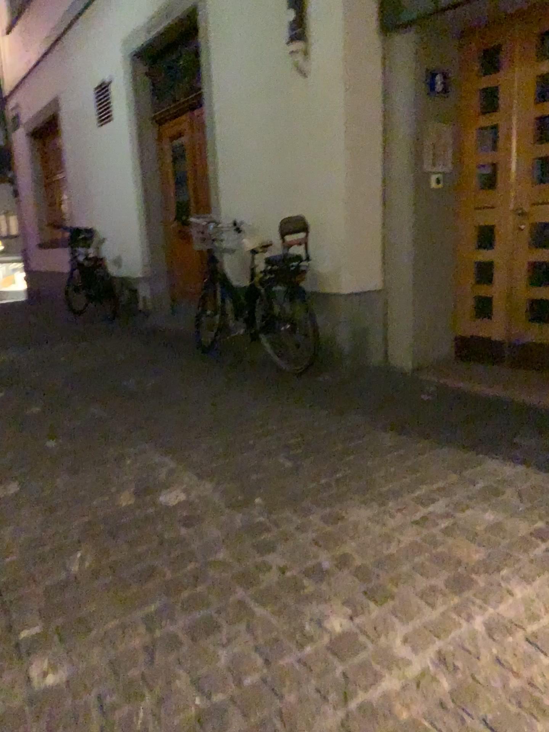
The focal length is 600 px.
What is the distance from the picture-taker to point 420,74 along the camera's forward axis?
374 cm

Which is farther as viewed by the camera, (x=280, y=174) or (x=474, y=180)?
(x=280, y=174)

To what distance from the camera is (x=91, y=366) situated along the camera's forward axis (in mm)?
4652

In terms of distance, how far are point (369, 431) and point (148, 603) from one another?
1.58 m

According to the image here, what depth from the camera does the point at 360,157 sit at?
394cm

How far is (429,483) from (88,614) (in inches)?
55.9

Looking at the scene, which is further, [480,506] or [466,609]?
[480,506]

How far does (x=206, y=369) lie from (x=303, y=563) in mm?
2498

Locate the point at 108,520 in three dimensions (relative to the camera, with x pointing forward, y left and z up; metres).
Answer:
(2.36, 0.64, -0.64)

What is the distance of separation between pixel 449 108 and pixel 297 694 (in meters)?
3.62

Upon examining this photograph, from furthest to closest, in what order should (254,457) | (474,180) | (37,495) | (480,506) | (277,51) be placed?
(277,51) → (474,180) → (254,457) → (37,495) → (480,506)

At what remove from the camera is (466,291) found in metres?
4.12

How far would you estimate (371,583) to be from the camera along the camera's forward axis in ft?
6.21

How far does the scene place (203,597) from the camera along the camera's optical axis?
1.88m

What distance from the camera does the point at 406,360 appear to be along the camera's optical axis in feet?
13.4

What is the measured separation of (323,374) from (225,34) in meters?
2.88

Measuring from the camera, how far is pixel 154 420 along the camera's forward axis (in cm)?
342

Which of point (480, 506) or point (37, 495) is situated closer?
point (480, 506)

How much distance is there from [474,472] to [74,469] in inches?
71.6

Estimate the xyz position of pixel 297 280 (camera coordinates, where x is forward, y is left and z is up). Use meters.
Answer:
(4.30, -0.17, 0.56)

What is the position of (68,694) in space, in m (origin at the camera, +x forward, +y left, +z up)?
(1.53, 0.52, -0.86)

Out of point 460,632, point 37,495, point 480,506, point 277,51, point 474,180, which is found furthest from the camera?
point 277,51

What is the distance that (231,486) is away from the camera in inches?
102
